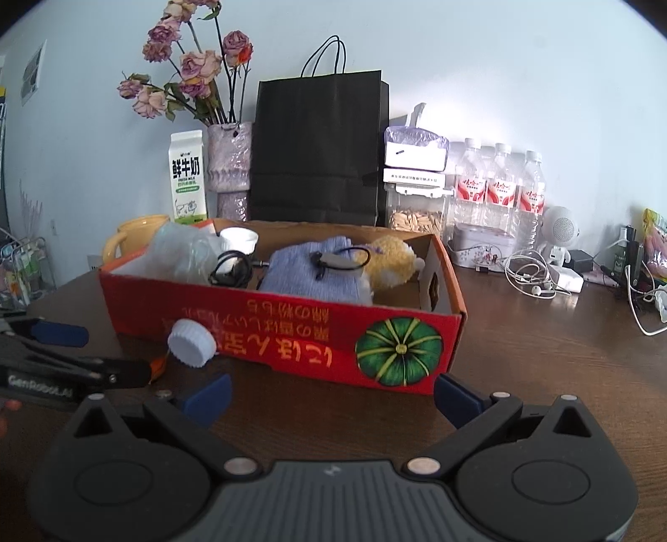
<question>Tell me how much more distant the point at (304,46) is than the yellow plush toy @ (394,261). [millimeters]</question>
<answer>242 mm</answer>
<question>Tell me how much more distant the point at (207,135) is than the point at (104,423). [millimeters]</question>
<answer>523 mm</answer>
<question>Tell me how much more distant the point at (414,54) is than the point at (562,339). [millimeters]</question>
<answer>230 mm</answer>
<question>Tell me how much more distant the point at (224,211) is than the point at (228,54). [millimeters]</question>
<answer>195 mm</answer>
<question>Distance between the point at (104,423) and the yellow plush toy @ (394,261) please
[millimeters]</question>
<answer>294 mm</answer>
